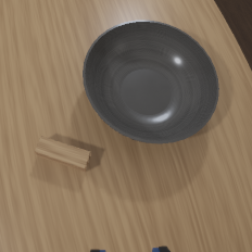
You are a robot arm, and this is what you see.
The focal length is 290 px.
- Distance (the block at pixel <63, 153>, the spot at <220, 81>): 25.7 cm
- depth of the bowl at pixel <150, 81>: 39.6 cm
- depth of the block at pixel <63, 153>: 32.8 cm
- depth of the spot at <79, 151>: 33.1 cm
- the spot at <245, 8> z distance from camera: 171.6 cm
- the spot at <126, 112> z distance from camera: 37.5 cm
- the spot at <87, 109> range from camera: 37.5 cm
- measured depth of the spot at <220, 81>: 41.8 cm
